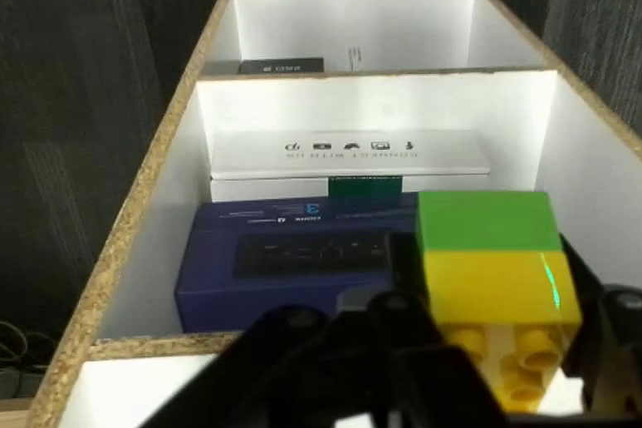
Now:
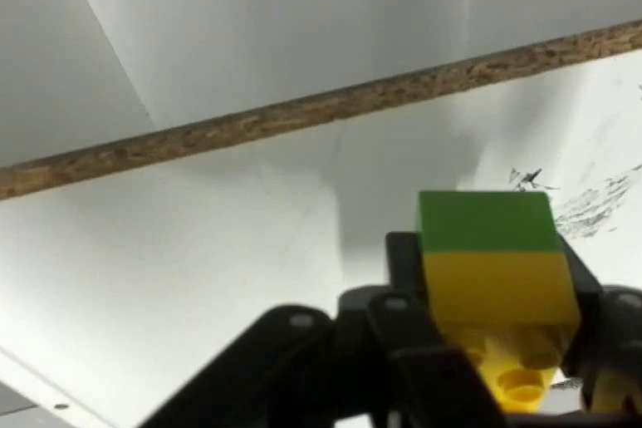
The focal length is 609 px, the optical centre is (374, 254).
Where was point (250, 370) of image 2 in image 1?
on the gripper
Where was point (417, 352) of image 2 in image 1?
on the gripper
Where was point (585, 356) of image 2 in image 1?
on the gripper
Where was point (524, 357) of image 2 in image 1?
moved
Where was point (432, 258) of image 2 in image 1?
moved
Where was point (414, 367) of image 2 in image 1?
on the gripper
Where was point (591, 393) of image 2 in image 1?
on the gripper
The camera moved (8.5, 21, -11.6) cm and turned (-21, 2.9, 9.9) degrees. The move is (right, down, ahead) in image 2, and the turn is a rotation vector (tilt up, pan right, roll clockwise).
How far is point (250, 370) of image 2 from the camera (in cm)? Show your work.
In image 1: it moves with the camera, so can't triangulate
Depth ≈ 10.3 cm
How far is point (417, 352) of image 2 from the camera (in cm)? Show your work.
In image 1: it moves with the camera, so can't triangulate
Depth ≈ 10.2 cm
